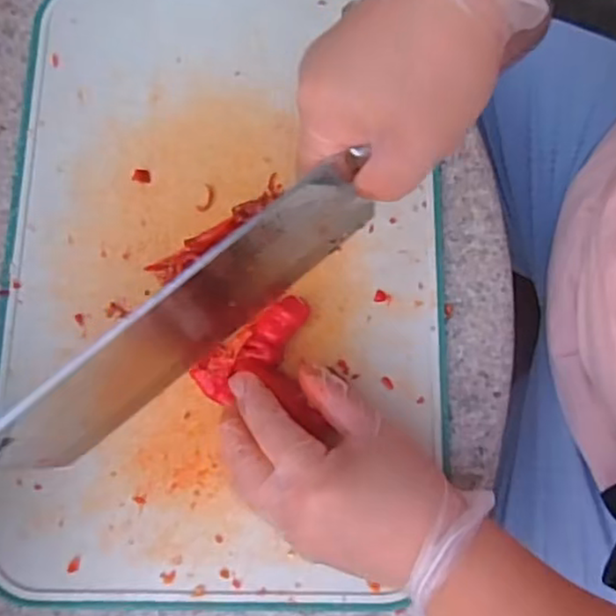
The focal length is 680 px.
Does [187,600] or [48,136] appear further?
[48,136]

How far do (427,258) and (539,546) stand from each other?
0.690ft

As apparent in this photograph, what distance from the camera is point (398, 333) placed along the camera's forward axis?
415 millimetres

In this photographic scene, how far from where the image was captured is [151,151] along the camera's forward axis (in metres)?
0.446

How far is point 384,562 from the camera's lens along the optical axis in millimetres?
332

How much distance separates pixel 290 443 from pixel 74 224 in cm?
21.1

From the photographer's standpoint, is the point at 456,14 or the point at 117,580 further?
the point at 117,580

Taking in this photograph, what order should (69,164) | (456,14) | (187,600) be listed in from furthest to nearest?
(69,164) > (187,600) > (456,14)

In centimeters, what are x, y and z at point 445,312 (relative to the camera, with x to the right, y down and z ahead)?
(8.6, 0.2, 42.1)

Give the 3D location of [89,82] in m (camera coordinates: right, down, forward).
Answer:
(-0.146, -0.152, 0.456)

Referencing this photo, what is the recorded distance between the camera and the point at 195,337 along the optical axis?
1.289 feet

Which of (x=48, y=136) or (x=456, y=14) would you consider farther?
(x=48, y=136)

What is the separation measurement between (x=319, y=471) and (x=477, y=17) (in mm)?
209

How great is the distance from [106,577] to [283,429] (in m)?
0.147

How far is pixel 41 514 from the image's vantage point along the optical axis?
15.95 inches

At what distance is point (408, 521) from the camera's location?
322mm

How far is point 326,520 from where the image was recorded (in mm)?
319

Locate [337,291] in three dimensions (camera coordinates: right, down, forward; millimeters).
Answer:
(19, -11, 421)

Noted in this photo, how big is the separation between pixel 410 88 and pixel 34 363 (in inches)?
11.25

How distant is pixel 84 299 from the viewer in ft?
1.403

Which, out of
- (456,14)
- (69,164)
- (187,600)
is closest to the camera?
(456,14)

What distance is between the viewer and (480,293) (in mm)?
423

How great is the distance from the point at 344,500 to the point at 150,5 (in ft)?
1.159
